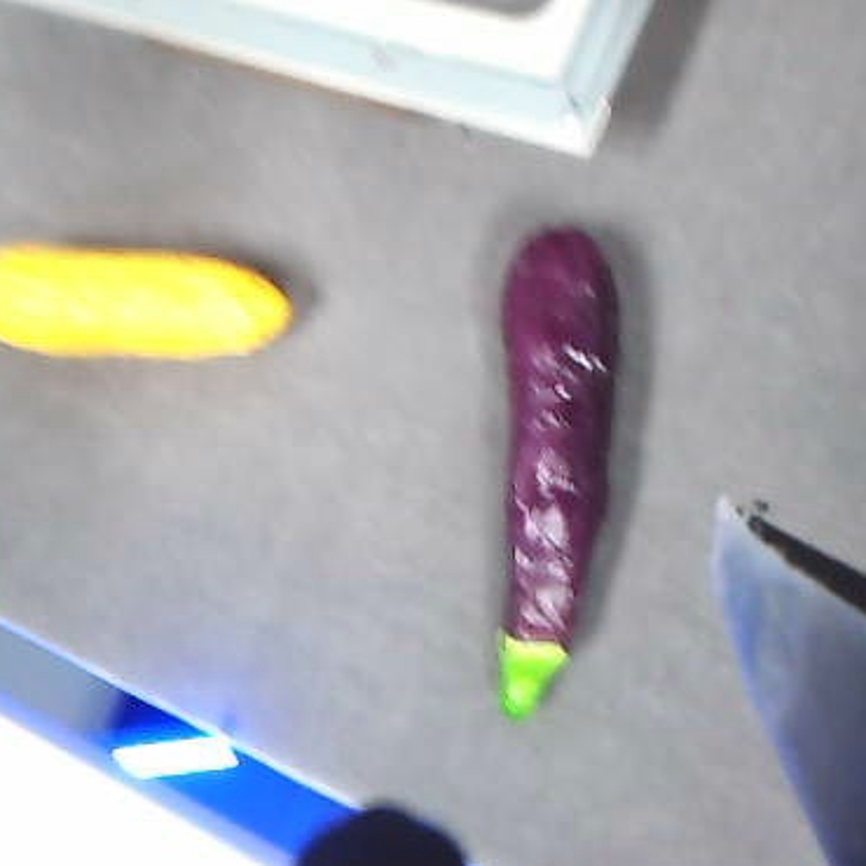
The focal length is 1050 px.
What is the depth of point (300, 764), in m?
0.39
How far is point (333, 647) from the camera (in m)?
0.40
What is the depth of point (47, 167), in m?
0.48
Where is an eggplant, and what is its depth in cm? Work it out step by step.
Position in the image: (558, 441)
Endpoints: (507, 471), (608, 472)
Span in the image = sqrt((608 - 507)^2 + (472 - 471)^2) = 101 px
True span ≈ 3.5 cm
Distance = focal length * true span / span in the image = 1050 * 3.5 / 101 = 36.4 cm
